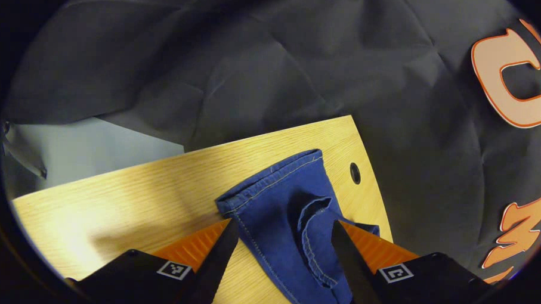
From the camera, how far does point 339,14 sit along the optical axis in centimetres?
13.1

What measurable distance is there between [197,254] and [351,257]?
94 millimetres

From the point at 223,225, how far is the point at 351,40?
224mm

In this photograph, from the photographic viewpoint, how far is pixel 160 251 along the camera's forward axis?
8.9 cm

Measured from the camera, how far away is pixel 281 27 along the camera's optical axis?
0.163 m

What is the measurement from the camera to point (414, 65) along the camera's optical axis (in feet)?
0.417

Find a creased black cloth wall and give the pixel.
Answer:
[275,46]

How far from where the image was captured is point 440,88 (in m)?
0.117

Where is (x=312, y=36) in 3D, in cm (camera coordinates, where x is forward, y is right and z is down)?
(16.1, 4.1, -13.7)

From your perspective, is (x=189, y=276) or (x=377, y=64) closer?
(x=189, y=276)

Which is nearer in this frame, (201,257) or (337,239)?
(201,257)

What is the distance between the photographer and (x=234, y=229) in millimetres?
140

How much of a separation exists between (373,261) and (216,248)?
93mm

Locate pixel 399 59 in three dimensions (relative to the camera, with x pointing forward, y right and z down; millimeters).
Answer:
(134, 124, -102)

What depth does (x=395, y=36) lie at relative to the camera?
4.73 inches

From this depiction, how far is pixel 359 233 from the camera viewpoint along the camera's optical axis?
0.377 feet
